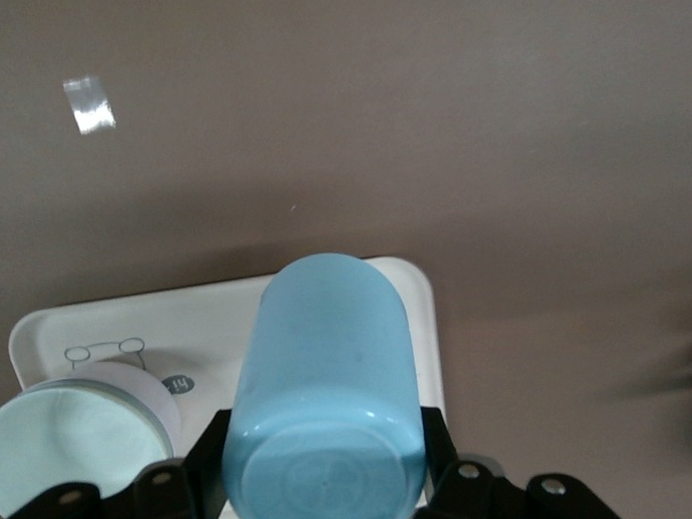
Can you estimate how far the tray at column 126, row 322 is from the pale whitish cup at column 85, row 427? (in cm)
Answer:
8.5
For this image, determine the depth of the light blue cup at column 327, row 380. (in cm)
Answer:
12.2
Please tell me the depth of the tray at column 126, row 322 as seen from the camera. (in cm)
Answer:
32.8
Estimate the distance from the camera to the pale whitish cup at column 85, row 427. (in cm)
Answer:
33.1
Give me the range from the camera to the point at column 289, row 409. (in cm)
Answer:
11.7
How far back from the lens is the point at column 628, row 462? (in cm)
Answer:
37.7
